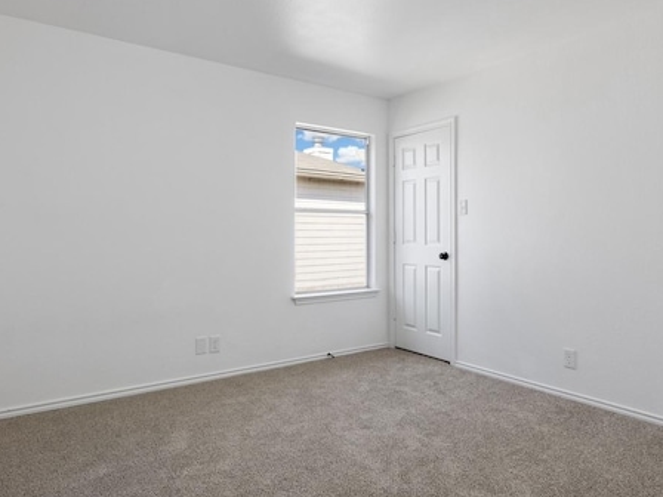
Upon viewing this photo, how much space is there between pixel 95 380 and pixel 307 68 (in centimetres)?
283

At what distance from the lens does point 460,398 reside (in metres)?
3.28

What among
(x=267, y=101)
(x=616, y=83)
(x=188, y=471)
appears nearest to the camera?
(x=188, y=471)

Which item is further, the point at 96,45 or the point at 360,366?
the point at 360,366

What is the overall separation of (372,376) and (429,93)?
2.56 m

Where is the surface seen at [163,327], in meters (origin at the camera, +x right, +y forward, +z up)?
(-1.24, 3.59, -0.59)

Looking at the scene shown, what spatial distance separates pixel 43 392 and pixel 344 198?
2.84 meters

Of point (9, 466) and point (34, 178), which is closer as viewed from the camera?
point (9, 466)

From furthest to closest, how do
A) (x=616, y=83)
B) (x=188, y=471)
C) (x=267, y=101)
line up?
(x=267, y=101) → (x=616, y=83) → (x=188, y=471)

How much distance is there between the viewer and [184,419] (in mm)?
2984

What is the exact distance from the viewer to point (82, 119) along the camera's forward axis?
10.7ft

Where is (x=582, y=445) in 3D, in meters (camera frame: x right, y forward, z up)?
(1.35, 2.52, -1.06)

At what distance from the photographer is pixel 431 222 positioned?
4304mm

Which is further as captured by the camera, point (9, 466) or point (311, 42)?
point (311, 42)

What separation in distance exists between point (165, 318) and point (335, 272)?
63.7 inches

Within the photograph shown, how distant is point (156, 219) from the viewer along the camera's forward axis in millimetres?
3541

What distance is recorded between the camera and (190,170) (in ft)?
12.1

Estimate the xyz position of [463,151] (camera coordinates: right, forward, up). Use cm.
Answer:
(114, 400, 83)

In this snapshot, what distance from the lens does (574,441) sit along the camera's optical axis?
8.44 feet

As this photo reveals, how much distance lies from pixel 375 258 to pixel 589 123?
226 centimetres

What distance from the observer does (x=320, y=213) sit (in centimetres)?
446

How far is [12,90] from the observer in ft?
9.96

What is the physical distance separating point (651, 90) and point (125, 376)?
3935mm
